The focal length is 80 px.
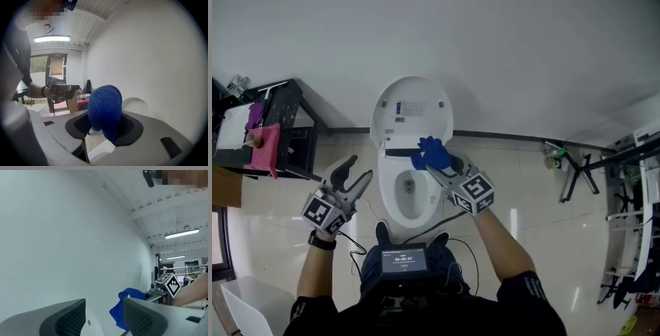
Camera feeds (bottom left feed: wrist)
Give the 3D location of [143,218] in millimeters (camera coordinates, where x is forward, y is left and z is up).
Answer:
(1894, -1047, 950)

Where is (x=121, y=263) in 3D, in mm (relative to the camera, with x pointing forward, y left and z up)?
(1017, -239, -137)

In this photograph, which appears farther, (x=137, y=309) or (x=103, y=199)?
(x=103, y=199)

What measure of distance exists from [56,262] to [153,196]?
6.798 ft

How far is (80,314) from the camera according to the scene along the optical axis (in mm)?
87

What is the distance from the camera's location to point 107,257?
0.831m

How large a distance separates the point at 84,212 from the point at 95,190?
1.898 ft

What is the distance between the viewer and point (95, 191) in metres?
1.010

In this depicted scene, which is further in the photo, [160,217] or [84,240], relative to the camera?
[160,217]

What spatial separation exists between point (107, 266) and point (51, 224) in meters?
0.628

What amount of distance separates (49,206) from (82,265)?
0.536m

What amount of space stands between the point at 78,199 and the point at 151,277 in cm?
273.7

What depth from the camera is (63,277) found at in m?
0.462

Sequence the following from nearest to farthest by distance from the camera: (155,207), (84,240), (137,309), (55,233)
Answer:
(137,309) < (55,233) < (84,240) < (155,207)

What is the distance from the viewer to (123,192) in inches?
55.36

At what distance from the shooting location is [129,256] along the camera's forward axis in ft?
4.026

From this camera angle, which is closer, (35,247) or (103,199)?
(35,247)

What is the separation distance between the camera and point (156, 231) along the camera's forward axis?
2.234m

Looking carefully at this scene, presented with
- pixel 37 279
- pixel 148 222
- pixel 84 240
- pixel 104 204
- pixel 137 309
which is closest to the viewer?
pixel 137 309

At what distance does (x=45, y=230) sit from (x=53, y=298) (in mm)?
439

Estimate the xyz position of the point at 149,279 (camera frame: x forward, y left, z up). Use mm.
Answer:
(1948, -1315, -753)

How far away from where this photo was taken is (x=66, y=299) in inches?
16.67

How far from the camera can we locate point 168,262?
2.961 meters
